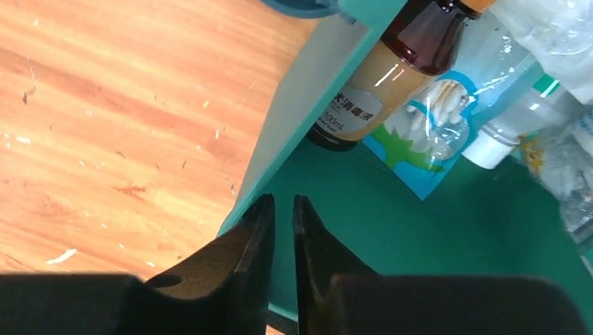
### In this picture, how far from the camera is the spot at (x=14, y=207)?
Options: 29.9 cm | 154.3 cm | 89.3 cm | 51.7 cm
29.9 cm

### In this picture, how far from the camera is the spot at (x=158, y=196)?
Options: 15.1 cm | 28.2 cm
28.2 cm

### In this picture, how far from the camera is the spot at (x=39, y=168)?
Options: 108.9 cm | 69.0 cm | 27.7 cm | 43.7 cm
27.7 cm

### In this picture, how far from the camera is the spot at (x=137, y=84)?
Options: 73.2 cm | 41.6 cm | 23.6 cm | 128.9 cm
23.6 cm

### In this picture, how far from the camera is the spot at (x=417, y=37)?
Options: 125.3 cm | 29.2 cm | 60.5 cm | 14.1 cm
14.1 cm

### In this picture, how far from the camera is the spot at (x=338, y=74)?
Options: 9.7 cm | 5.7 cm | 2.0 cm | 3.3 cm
9.7 cm

